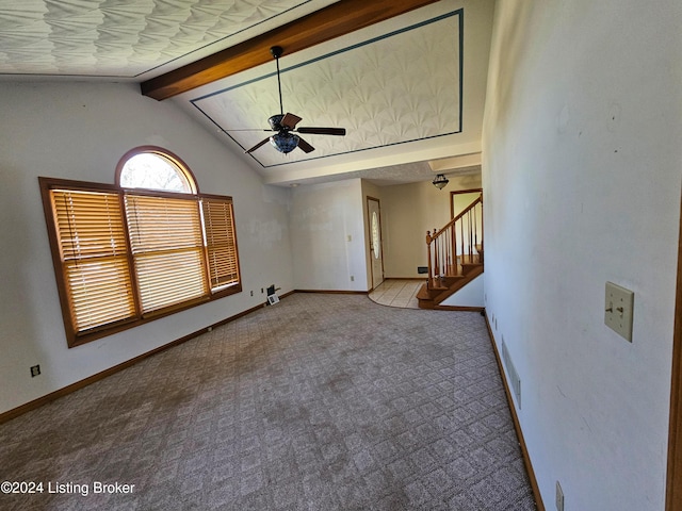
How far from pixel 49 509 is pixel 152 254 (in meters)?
2.68

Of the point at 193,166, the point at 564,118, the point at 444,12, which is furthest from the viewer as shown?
the point at 193,166

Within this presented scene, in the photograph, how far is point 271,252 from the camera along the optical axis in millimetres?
6012

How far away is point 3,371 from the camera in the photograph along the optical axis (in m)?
2.45

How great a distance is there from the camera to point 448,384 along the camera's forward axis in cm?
252

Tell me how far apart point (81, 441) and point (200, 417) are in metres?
0.85

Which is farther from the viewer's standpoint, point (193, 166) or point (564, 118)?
point (193, 166)

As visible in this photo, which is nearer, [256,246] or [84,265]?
[84,265]

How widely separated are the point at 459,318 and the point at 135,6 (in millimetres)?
4735

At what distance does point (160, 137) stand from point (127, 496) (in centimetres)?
392

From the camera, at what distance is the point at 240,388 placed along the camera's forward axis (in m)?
2.74

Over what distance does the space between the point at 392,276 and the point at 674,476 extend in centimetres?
718

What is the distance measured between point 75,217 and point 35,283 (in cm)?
74

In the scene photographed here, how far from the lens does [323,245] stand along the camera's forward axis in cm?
641

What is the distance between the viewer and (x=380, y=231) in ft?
23.8

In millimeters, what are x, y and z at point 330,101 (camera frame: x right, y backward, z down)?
(-135, -3715, -2048)

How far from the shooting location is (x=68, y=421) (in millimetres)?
2406

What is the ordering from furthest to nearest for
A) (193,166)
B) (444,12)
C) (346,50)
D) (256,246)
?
1. (256,246)
2. (193,166)
3. (346,50)
4. (444,12)

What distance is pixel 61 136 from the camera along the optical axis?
2.86m

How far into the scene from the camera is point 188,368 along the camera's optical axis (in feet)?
10.6

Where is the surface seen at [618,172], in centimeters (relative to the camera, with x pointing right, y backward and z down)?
(67, -67, -20)

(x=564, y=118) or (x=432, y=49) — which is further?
(x=432, y=49)

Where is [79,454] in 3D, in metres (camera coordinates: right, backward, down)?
(-1.88, -2.01, 1.43)
